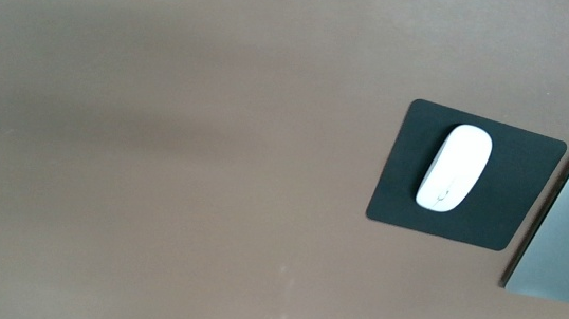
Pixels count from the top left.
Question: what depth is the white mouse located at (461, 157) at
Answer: 47.3 cm.

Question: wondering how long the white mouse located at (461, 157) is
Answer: 10.8 cm.

